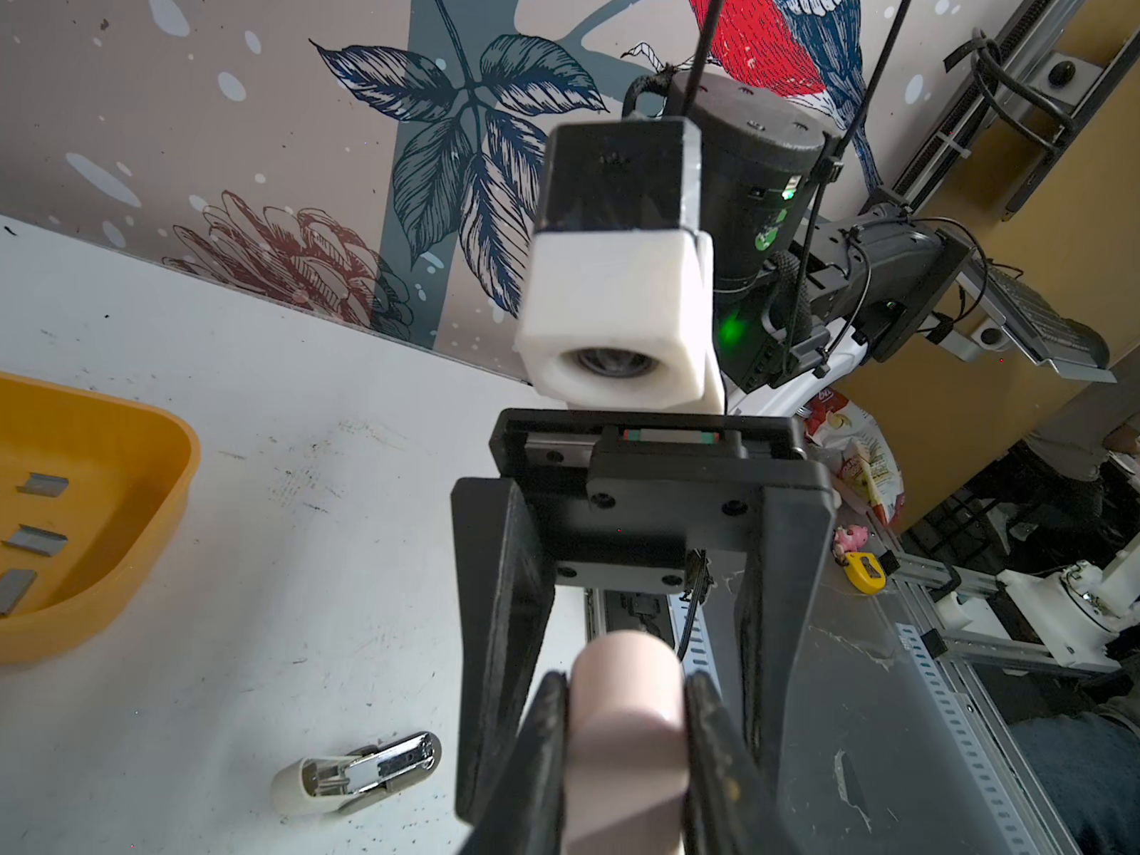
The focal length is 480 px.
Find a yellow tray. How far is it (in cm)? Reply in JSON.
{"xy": [111, 521], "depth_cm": 35.3}
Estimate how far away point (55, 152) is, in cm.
50.9
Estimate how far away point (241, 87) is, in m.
0.481
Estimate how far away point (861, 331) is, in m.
0.417
